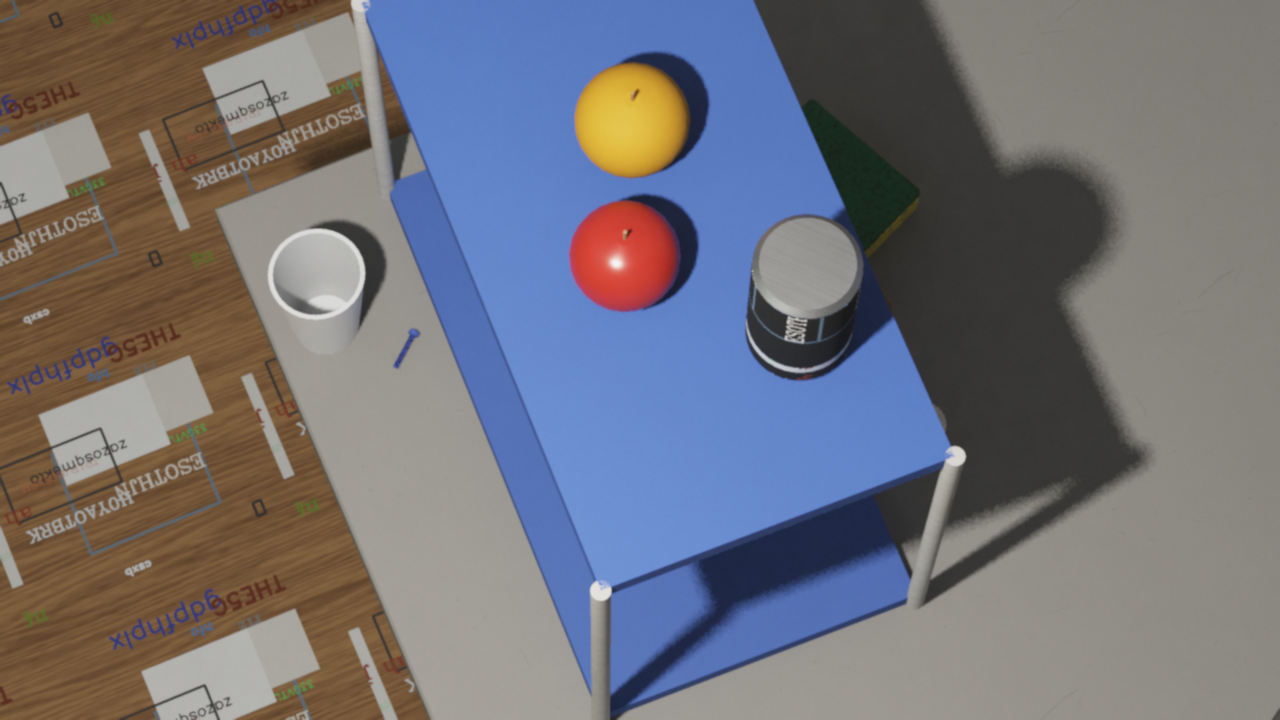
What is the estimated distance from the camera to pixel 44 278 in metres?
3.636

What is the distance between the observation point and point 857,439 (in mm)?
2412

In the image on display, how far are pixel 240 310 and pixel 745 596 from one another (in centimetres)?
104.6

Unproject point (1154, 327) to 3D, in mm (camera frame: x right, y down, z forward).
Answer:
(365, -23, 2787)

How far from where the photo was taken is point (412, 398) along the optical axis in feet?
9.069

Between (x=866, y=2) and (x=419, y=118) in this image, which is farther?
(x=866, y=2)

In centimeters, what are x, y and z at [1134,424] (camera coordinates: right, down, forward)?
(34.8, 4.5, 276.3)

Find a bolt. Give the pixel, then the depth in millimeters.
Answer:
[406,346], 2771 millimeters

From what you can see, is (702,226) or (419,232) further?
(419,232)

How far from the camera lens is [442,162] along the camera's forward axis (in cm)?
246.9

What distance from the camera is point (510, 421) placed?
2.742 m

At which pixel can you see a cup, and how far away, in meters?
(319, 288), 2.774 meters

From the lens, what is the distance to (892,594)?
8.871 ft

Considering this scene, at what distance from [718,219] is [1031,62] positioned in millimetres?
477

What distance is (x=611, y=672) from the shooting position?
2684mm

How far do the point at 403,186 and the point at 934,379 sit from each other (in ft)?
1.318

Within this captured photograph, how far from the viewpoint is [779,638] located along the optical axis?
269.3 centimetres

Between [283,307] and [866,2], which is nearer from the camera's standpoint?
[283,307]

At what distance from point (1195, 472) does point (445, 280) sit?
54.5cm
